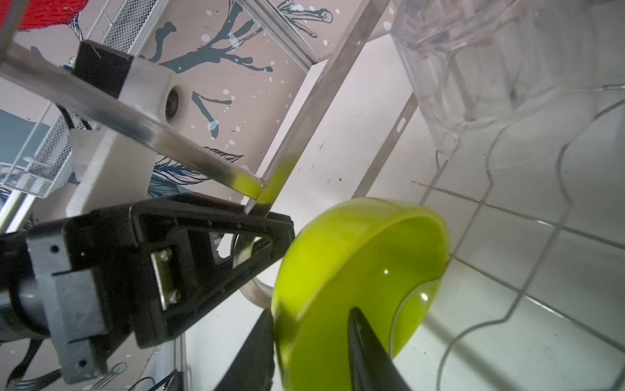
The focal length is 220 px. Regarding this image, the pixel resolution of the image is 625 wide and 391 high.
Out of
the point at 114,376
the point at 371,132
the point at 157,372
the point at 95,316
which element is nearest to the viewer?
the point at 95,316

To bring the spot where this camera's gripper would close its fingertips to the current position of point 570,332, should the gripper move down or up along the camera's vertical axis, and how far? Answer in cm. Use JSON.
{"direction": "down", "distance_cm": 2.4}

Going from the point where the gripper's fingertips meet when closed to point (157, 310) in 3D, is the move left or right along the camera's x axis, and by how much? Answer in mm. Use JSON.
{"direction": "left", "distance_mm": 74}

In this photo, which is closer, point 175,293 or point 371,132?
point 175,293

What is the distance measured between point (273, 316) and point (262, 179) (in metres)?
0.076

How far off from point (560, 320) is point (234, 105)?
0.643m

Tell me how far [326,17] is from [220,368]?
0.667 metres

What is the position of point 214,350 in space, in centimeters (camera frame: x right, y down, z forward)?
(-17.5, 26.5, 39.4)

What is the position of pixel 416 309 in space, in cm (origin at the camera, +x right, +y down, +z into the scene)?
(7.1, 7.4, 14.9)

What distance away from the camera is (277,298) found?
93 mm

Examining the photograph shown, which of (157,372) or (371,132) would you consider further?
(157,372)

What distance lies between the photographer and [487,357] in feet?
0.473

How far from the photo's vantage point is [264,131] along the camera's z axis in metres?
0.641

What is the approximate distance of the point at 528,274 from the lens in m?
0.145

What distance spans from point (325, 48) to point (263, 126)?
25.4 centimetres

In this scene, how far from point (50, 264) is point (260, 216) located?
91mm

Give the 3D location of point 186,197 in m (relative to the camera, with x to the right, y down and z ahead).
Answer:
(-0.085, 0.003, 0.149)

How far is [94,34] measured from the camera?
42.8 cm

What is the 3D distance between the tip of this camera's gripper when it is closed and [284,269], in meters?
0.022

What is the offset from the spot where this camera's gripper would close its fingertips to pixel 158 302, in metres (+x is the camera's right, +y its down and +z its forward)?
(-0.074, 0.000, 0.013)

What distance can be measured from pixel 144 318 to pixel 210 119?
0.545 metres

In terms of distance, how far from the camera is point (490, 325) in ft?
0.489

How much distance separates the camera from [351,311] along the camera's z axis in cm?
9.0

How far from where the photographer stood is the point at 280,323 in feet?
0.284

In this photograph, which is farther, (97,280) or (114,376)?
(114,376)

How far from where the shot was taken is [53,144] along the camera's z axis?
40.3cm

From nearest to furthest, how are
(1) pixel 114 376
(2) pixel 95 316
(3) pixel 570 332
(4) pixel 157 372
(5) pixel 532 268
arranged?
(2) pixel 95 316
(3) pixel 570 332
(5) pixel 532 268
(4) pixel 157 372
(1) pixel 114 376
